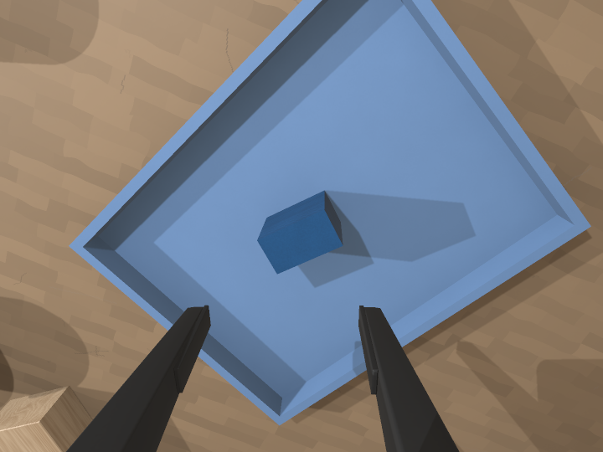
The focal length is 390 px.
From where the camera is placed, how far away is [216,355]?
0.25m

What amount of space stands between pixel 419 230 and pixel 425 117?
0.210 ft

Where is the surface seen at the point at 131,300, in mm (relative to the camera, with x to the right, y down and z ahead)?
(-114, 50, 260)

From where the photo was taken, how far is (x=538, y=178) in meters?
0.20

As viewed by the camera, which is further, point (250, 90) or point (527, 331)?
point (527, 331)

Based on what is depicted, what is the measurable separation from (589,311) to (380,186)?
0.16 m

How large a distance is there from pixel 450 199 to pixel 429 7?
0.322ft

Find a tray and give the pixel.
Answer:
(383, 170)

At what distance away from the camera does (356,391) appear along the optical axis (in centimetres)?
27.7

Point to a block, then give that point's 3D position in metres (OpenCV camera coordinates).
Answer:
[301, 233], at (0.000, 0.004, 0.195)

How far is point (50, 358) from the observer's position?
283 mm

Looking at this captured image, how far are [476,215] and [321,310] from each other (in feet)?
0.36

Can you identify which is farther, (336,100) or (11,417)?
(11,417)

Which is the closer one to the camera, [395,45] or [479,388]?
[395,45]

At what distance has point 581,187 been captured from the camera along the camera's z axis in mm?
214

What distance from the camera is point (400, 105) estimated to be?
202 mm

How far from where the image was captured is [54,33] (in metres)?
0.20

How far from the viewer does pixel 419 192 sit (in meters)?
0.22

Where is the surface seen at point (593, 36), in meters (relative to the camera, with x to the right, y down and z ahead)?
(0.141, -0.092, 0.188)
